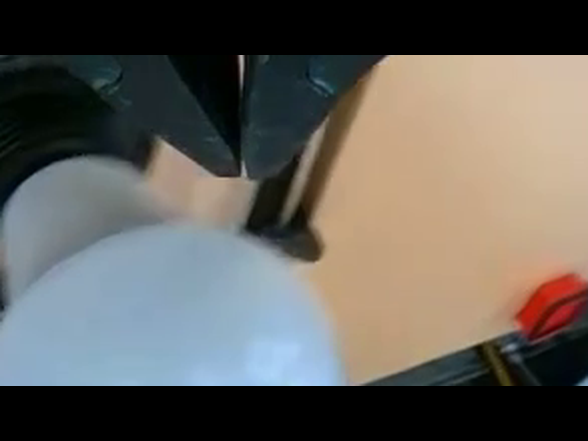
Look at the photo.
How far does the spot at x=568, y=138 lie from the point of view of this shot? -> 700 mm
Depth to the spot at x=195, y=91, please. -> 77 mm
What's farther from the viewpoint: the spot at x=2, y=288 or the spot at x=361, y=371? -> the spot at x=361, y=371
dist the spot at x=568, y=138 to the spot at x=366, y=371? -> 427 mm
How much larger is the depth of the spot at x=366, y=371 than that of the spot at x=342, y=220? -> 313 mm
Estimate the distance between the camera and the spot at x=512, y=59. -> 556 mm
